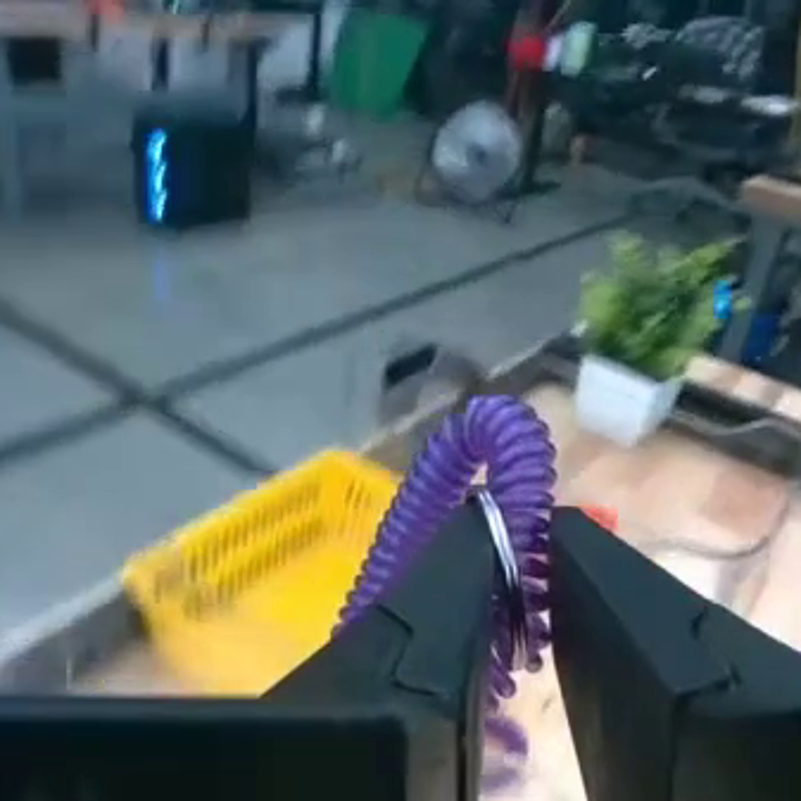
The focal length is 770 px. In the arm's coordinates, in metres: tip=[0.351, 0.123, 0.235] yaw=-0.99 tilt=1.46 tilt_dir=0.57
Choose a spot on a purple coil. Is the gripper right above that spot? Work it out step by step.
Purple coil: at (490, 438)
Spot straight below the gripper: (523, 546)
Offset right in the picture ≈ -0.006 m
Offset up in the picture ≈ 0.009 m
Picture right, in the arm's axes = (cos(yaw), sin(yaw)) = (cos(-0.99), sin(-0.99)) = (0.549, -0.836)
Picture up, in the arm's axes = (-sin(yaw), cos(yaw)) = (0.836, 0.549)
Move = offset right × picture right + offset up × picture up = -0.006 × (0.549, -0.836) + 0.009 × (0.836, 0.549) = (0.004, 0.010) m
Target = tip + move = (0.351, 0.123) + (0.004, 0.010) = (0.355, 0.133) m
Distance to move = √(0.004² + 0.010²) = 0.011 m
Lined up (within 0.02 m)? 0.011 < 0.02, so yes
